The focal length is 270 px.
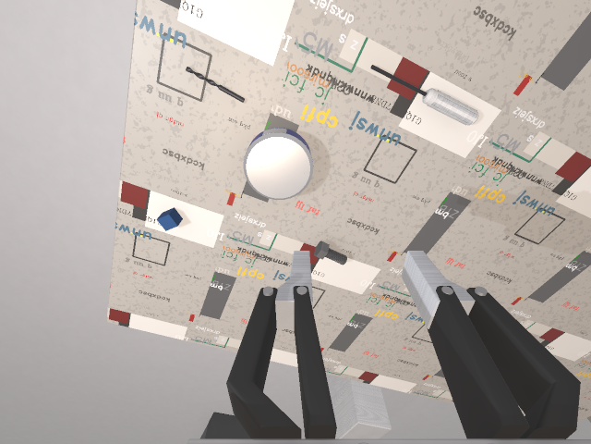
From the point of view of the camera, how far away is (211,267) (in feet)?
1.465

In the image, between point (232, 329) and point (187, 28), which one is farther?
point (232, 329)

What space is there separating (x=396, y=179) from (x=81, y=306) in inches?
84.08

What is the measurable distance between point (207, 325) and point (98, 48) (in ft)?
3.776

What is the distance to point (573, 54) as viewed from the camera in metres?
0.295

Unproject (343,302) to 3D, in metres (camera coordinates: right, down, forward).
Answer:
(0.087, 0.148, 0.492)

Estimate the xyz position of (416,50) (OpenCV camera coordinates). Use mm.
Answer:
(131, -186, 292)

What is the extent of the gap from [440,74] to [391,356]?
534 millimetres

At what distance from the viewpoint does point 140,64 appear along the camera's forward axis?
0.296 m

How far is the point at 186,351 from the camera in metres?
1.991

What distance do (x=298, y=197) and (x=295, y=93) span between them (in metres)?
0.133

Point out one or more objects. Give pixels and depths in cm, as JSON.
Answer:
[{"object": "bolt", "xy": [331, 253], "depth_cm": 41.1}, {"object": "cube", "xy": [170, 219], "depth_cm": 37.4}, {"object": "screwdriver", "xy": [440, 101], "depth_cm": 30.3}, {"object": "can", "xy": [278, 164], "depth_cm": 32.0}]

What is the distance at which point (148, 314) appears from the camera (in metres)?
0.503

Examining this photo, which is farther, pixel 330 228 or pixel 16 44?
pixel 16 44

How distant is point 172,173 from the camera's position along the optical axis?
362 mm

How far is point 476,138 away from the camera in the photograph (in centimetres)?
34.1

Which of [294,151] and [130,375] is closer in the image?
[294,151]

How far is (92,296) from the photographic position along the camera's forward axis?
1.694 metres
